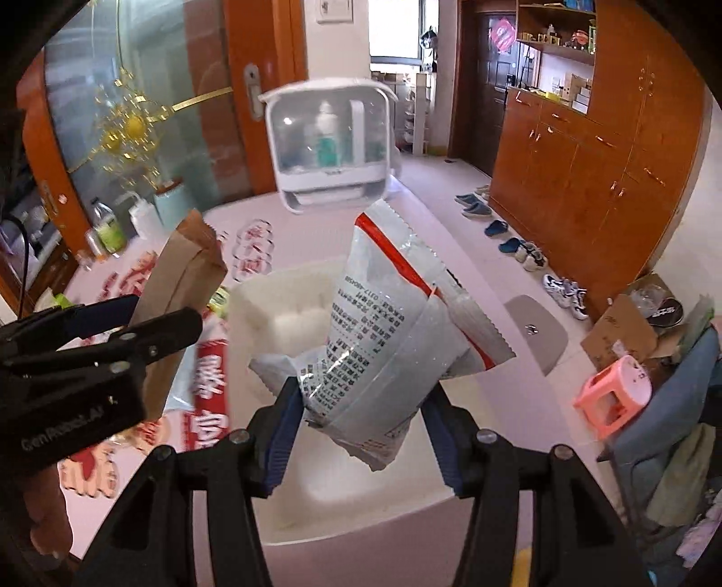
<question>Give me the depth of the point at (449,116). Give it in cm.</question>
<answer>Roughly 240 cm.</answer>
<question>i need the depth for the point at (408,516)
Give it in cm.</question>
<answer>23 cm, roughly.</answer>
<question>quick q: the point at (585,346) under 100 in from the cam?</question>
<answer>yes</answer>
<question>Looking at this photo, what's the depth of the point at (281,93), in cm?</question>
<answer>The depth is 39 cm.</answer>
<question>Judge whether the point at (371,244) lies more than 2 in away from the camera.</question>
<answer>yes</answer>
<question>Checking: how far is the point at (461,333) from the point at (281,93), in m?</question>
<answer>Roughly 0.55 m.</answer>
